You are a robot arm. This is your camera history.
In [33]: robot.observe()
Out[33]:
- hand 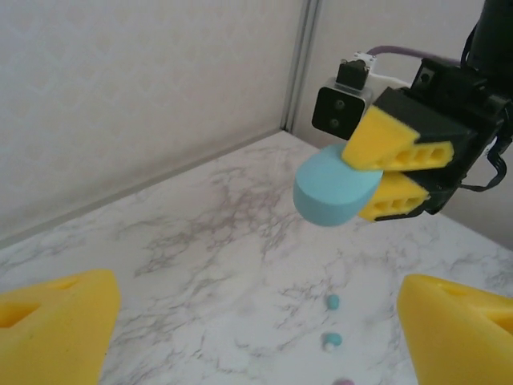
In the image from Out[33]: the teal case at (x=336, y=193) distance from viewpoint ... 17 centimeters.
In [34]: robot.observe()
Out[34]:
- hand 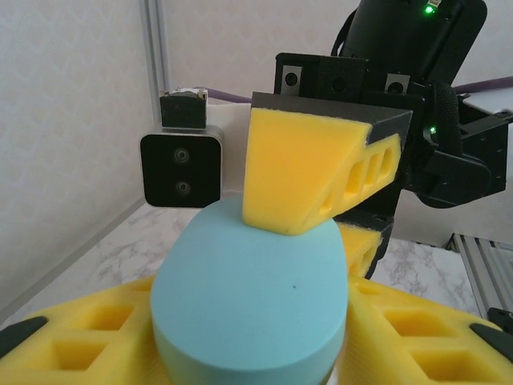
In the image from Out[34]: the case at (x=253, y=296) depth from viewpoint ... 6 centimeters.
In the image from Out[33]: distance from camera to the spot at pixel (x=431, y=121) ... 18 centimeters.
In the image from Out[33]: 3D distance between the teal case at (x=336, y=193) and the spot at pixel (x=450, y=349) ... 11 centimeters.
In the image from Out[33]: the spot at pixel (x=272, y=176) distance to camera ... 70 centimeters.
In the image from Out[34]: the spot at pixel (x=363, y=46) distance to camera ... 18 centimeters.
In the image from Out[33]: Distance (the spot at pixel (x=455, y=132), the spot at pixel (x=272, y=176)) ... 53 centimeters.
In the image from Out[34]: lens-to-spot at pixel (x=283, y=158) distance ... 8 centimeters.
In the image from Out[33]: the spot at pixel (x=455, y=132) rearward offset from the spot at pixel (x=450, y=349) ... 11 centimeters.
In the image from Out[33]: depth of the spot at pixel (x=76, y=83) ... 45 centimeters.
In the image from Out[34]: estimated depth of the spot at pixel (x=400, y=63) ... 17 centimeters.
